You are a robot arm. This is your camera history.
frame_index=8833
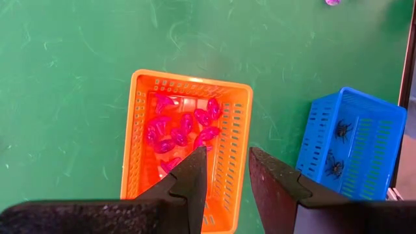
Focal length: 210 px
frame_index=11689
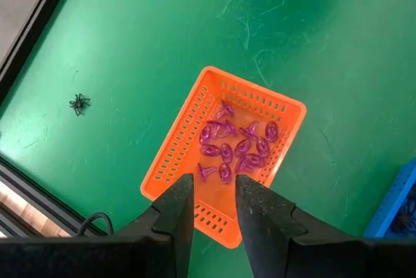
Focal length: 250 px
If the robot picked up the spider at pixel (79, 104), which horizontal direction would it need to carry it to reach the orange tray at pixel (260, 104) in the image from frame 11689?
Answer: right
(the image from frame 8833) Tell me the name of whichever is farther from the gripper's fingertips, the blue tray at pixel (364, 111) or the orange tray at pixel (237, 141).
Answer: the blue tray
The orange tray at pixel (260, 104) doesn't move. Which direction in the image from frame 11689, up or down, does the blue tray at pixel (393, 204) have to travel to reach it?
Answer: up
